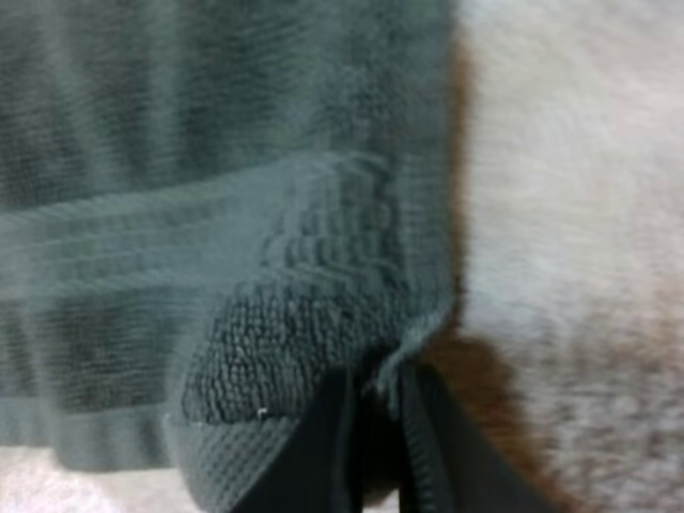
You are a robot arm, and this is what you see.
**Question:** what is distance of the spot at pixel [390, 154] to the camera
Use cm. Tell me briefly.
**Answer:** Its depth is about 11.6 cm.

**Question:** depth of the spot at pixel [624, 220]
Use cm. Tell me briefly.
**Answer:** Approximately 11.0 cm.

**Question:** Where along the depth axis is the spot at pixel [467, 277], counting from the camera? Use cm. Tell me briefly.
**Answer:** 11.6 cm from the camera.

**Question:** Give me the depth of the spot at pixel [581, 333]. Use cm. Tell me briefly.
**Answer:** Depth: 11.7 cm.

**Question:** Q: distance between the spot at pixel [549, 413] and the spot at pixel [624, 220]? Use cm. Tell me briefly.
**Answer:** Around 3.8 cm.

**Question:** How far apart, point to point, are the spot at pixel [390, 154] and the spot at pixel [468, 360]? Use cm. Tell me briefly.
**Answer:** Just about 4.0 cm.

